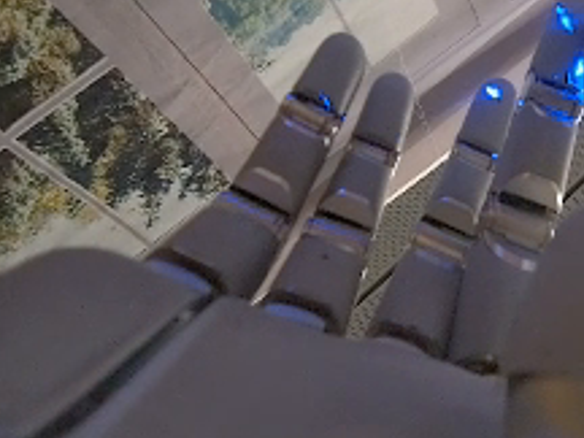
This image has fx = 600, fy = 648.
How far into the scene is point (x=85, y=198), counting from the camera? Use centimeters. 75.1 centimeters
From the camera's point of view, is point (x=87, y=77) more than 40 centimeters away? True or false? true
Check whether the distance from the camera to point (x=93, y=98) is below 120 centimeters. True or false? true
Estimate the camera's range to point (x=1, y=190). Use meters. 0.711 meters
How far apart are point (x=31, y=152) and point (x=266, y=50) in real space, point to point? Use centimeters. 24.3 centimeters
